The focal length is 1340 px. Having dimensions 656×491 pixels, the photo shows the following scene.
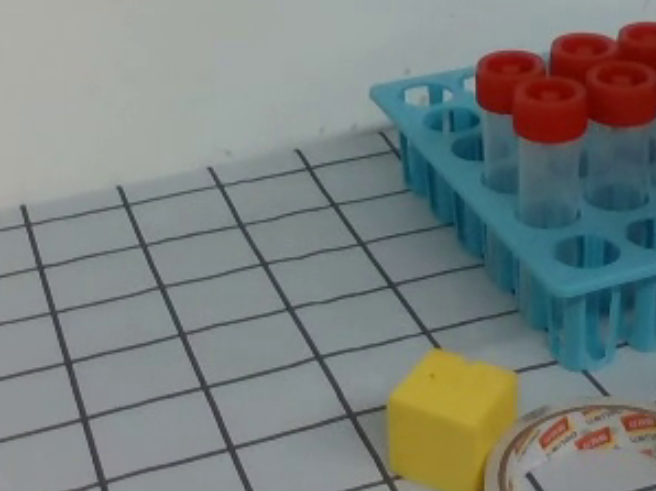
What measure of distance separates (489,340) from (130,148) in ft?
0.76

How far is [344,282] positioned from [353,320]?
0.100ft

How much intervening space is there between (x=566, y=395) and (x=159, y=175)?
0.885 ft

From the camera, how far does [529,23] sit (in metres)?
0.74

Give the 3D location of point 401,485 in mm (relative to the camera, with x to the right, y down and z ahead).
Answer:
(26, 85, 480)

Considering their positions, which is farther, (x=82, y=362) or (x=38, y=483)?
(x=82, y=362)

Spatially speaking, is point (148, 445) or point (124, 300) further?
point (124, 300)

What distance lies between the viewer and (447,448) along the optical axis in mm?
466

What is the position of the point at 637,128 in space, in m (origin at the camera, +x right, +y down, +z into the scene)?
(0.121, -0.046, 0.520)

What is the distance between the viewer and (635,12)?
76.0cm

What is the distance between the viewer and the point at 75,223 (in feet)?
2.16

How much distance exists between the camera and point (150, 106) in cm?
67.9

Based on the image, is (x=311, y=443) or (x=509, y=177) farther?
(x=509, y=177)

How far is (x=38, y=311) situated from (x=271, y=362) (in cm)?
11.3

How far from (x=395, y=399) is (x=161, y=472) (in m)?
0.09

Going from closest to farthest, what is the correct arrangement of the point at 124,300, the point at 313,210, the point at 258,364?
the point at 258,364 → the point at 124,300 → the point at 313,210

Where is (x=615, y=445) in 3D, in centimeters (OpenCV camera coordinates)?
(10.4, 7.3, 48.9)

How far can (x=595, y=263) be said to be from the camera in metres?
0.53

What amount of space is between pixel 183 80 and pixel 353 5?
0.317 ft

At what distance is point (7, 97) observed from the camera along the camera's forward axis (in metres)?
0.65

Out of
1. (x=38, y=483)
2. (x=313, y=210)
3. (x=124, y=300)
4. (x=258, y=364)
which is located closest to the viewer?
(x=38, y=483)

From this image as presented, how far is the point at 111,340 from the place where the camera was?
1.867ft

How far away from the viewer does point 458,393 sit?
1.546 ft
